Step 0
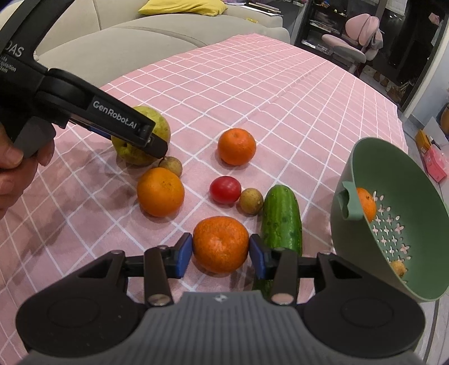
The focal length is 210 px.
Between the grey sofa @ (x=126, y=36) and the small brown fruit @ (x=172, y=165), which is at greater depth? The grey sofa
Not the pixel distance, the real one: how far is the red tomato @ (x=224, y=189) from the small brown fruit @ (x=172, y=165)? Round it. 6 cm
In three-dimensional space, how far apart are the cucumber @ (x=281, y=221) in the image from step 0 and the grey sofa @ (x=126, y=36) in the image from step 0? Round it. 75 cm
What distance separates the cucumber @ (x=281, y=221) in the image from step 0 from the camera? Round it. 17 cm
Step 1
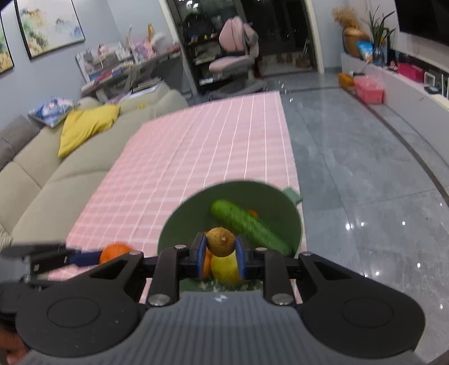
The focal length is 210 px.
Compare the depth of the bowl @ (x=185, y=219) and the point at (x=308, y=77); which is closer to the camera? The bowl @ (x=185, y=219)
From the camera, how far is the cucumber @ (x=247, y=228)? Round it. 26 cm
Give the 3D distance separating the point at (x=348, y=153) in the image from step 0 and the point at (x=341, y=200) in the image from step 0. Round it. 21 cm
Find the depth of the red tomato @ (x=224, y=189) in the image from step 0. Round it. 19 cm
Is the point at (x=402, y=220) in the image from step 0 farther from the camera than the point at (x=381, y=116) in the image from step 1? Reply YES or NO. NO
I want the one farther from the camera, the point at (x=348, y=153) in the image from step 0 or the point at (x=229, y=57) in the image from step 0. The point at (x=229, y=57) in the image from step 0
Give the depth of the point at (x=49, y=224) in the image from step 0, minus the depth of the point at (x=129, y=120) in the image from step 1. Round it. -95 cm
